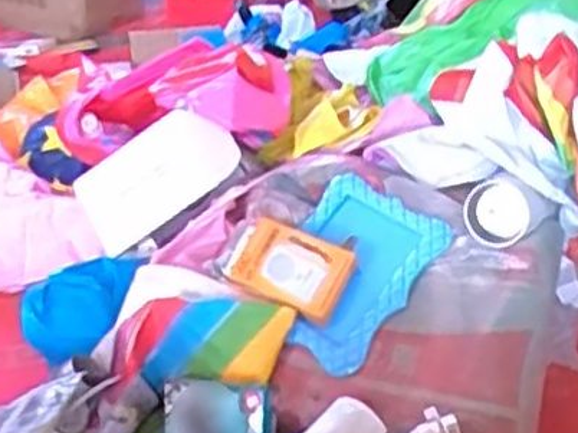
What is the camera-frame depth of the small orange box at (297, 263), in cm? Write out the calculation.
Edge pixels: (235, 245), (343, 290)
Actual size parallel to the image plane ≈ 14.1 cm
Size in the image = √((343 − 235)² + (290 − 245)²) = 117 px
Focal length ≈ 930 px
Distance = focal length × actual size ÷ size in the image = 930 × 14.1 ÷ 117 = 112.1 cm
